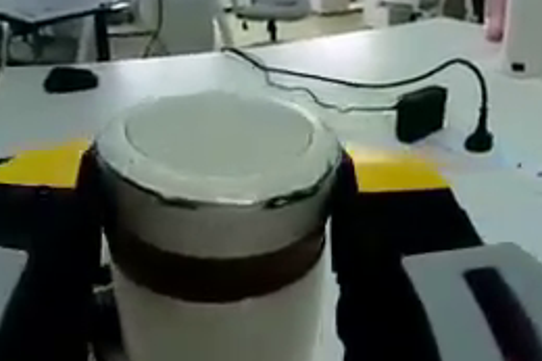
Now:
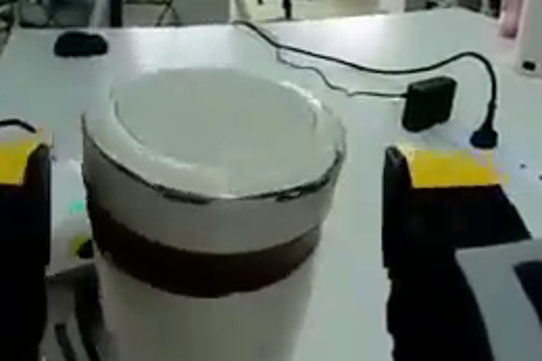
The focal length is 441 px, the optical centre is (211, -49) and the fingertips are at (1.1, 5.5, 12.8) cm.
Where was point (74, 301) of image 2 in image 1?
[90, 329]
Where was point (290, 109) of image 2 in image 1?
[287, 123]
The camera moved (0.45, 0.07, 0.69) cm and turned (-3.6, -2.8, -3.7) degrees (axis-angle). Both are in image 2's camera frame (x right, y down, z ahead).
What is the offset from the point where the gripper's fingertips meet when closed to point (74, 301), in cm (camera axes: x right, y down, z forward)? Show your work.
Match in image 1: (90, 329)
Lens distortion: too large to triangulate
Depth by eye ≈ 17.9 cm
Right of the camera ≈ -7.7 cm
Down from the camera ≈ 19.7 cm
From the fingertips = (right, down, depth) - fingertips = (-7.7, 19.7, 17.9) - (1.1, 5.5, 12.8) = (-8.8, 14.2, 5.1) cm
Would the fingertips close on that exact spot? no
